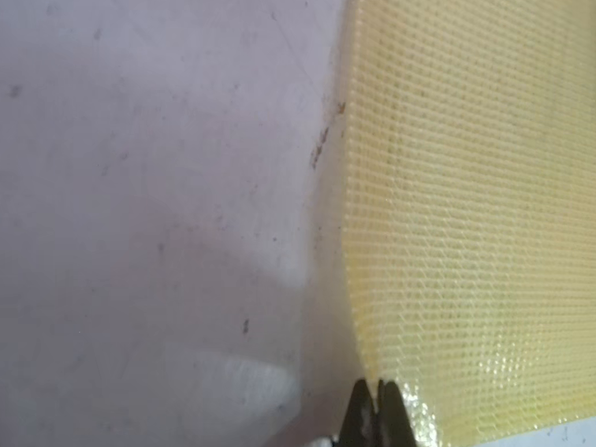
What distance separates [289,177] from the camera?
0.304ft

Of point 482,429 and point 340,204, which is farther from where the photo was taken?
point 482,429

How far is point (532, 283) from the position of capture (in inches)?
4.49

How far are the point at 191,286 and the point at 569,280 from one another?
0.386 ft

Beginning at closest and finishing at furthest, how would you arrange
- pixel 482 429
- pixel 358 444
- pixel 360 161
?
pixel 358 444 → pixel 360 161 → pixel 482 429

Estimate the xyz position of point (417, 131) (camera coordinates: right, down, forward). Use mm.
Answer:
(32, -23, 97)

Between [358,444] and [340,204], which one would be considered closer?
[358,444]

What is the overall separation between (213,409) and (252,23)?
0.264ft

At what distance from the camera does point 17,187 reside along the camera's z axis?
0.078 m

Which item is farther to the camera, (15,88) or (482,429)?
(482,429)

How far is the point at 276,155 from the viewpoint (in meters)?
0.091

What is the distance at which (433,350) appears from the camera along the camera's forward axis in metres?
0.109

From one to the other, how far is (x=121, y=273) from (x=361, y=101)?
0.063 m

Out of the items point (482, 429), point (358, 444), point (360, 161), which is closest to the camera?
point (358, 444)

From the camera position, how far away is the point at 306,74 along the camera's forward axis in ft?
0.296

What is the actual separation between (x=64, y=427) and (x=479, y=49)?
124 mm

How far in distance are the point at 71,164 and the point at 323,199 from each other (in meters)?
0.050

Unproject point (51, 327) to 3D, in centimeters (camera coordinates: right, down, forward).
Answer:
(-4.4, 1.7, 8.3)

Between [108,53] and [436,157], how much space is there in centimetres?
7.7

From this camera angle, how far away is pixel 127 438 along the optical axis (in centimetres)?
9.0

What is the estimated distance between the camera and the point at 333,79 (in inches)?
3.62

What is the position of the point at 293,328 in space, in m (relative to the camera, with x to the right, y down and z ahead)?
(0.000, 0.023, 0.098)

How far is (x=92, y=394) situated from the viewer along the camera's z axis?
0.087 meters
